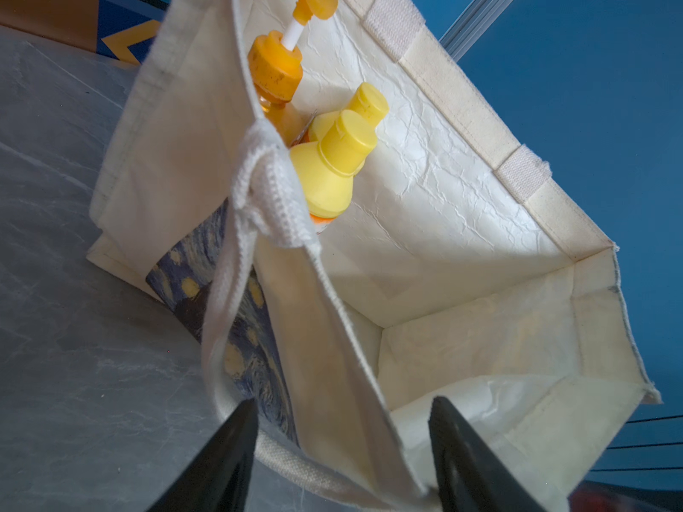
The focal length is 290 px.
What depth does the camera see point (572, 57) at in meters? Approx. 0.507 m
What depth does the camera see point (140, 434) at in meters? Approx. 0.233 m
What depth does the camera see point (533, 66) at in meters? Approx. 0.549 m
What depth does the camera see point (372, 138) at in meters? Approx. 0.179 m
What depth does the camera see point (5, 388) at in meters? Approx. 0.203 m
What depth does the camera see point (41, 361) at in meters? Approx. 0.219 m
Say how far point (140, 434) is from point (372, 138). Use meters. Approx. 0.275 m
